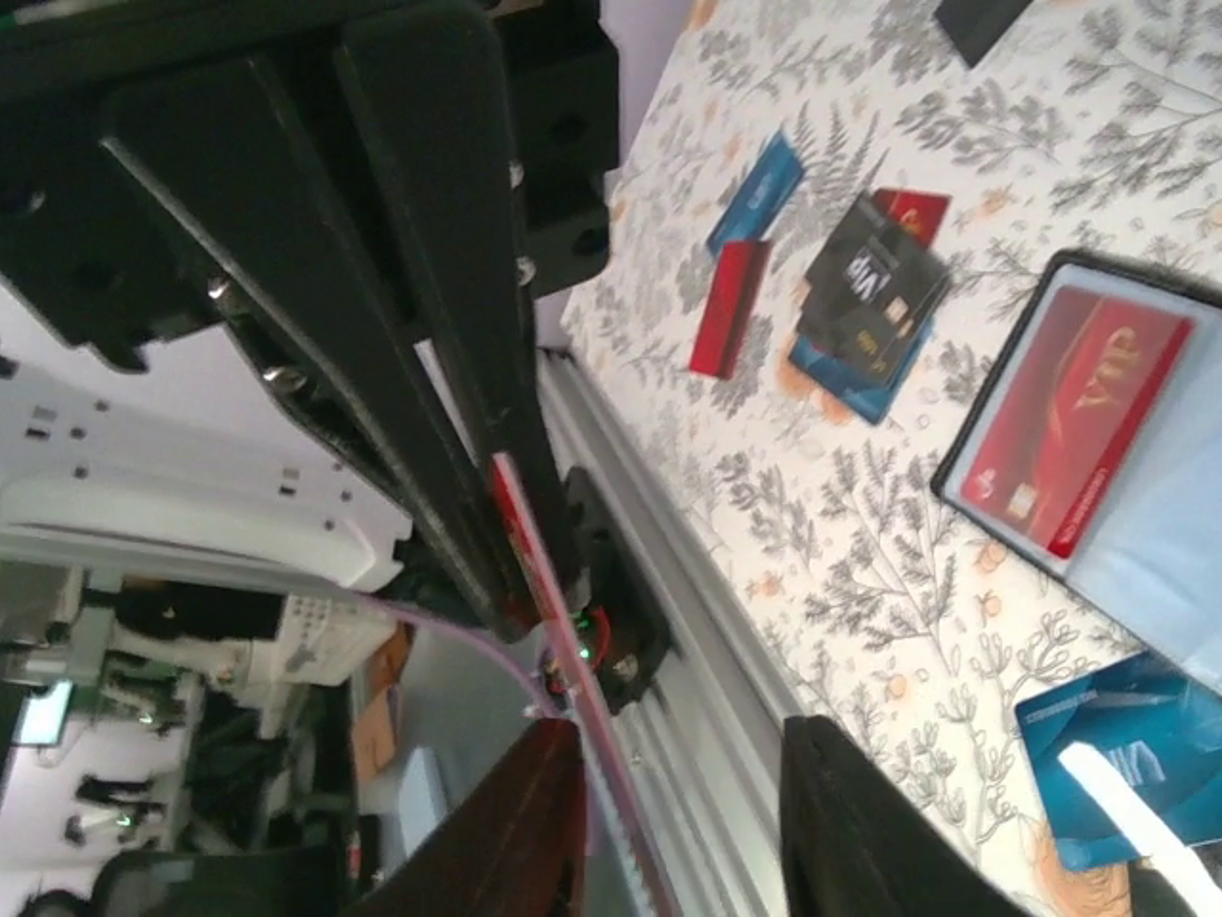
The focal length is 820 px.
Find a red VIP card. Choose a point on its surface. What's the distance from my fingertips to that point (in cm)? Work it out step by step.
Where the fingertips would meet: pixel (694, 757), depth ≈ 9.5 cm
Red VIP card: pixel (1104, 348), depth ≈ 27.5 cm
Forward = object depth - fingertip depth = 27.5 - 9.5 = 18.0 cm
Right of the fingertips ≈ 14.2 cm
Down from the fingertips ≈ -7.3 cm
Straight-line distance = √(forward² + right² + down²) = √(18.0² + 14.2² + (-7.3)²) = 24.1 cm
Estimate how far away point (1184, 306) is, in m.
0.255
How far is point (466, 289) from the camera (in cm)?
10.3
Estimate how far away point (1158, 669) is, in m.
0.246
